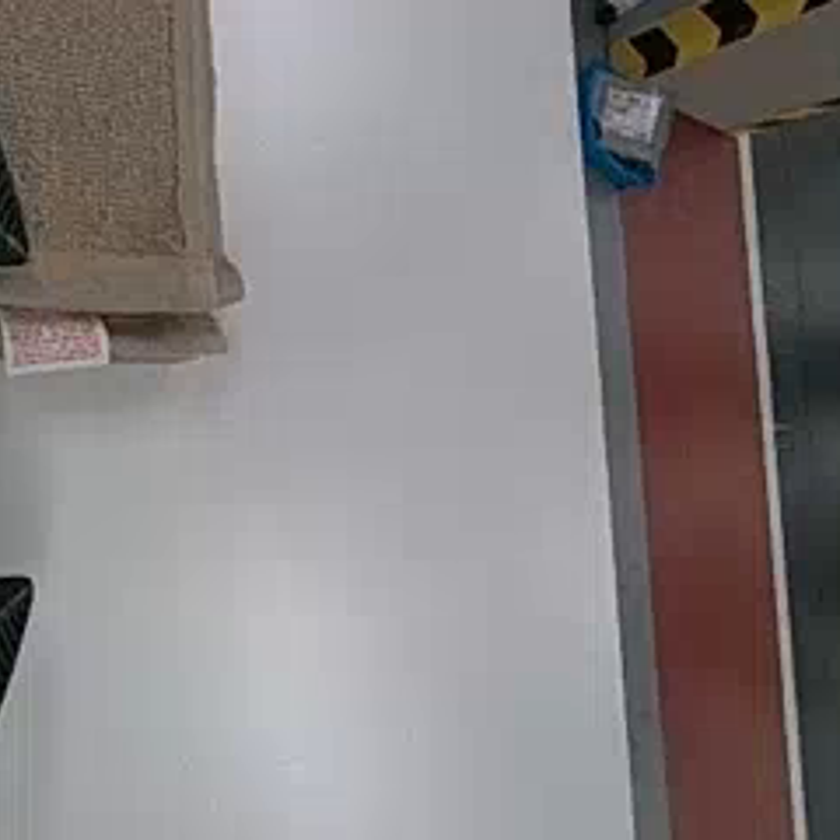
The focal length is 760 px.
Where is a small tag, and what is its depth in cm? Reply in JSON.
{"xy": [54, 341], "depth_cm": 21.8}
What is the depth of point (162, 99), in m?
0.243
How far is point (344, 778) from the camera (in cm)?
27.9
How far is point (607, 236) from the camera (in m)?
1.988
